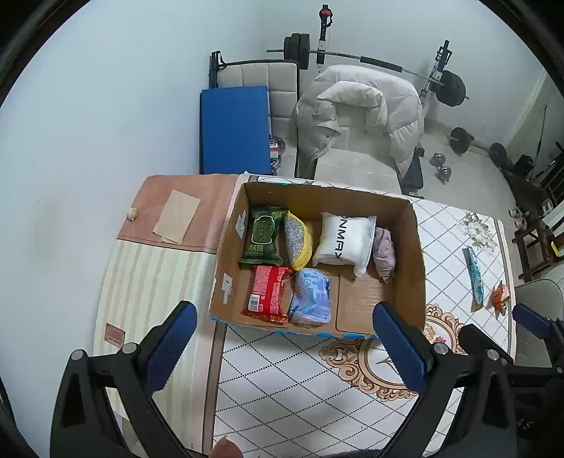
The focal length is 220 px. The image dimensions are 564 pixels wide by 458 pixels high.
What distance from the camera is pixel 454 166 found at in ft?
4.90

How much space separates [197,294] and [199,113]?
2.437ft

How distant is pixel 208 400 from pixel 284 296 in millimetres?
266

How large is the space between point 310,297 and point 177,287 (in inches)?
10.87

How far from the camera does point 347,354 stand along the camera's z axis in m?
0.35

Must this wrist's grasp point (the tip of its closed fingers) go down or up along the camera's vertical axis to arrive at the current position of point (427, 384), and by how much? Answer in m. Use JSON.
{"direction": "down", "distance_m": 0.018}

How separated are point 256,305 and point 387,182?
2.681 ft

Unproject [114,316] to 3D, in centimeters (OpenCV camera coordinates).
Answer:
(-40.8, 18.6, 37.8)

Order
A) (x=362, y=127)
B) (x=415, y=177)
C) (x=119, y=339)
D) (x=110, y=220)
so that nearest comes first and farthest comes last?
(x=119, y=339) < (x=110, y=220) < (x=362, y=127) < (x=415, y=177)

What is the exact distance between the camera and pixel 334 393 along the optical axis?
31.9 centimetres

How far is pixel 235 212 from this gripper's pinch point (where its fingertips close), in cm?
26.7

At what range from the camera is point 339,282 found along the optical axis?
0.40m

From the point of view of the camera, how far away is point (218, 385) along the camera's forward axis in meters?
0.33

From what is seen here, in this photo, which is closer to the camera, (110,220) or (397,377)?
(397,377)

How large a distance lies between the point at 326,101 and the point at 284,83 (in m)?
0.22

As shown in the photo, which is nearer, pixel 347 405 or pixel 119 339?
pixel 347 405

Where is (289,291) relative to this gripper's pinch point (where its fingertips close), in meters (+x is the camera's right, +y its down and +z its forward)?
(0.012, 0.064, 0.266)

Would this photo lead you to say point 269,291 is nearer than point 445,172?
Yes

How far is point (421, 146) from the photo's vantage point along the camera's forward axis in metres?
1.52

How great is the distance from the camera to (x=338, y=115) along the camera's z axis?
793 mm

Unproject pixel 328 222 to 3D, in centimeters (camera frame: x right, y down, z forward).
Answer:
(8.5, -3.2, 40.3)

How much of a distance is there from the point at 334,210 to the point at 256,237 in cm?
16.3

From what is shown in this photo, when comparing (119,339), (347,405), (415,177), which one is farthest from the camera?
(415,177)

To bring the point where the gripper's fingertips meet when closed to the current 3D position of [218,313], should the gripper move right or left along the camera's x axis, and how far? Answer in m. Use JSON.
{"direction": "left", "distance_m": 0.103}

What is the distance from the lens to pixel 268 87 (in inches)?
30.90

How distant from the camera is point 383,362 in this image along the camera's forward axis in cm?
33.7

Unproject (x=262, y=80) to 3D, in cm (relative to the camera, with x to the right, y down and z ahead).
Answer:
(-9.2, -69.6, 75.7)
